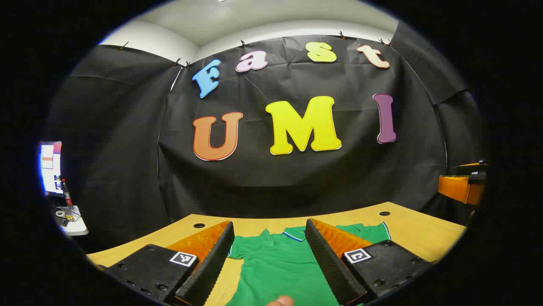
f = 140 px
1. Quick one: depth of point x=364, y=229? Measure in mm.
Point x=364, y=229 sits about 341 mm away.
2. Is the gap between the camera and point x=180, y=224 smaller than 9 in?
no
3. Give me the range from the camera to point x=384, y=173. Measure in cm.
I'd estimate 52.2 cm.
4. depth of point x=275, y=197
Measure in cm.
I'd estimate 63.2 cm.
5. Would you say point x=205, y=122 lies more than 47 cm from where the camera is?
yes
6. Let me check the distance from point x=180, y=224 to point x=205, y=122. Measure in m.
Around 0.628 m.
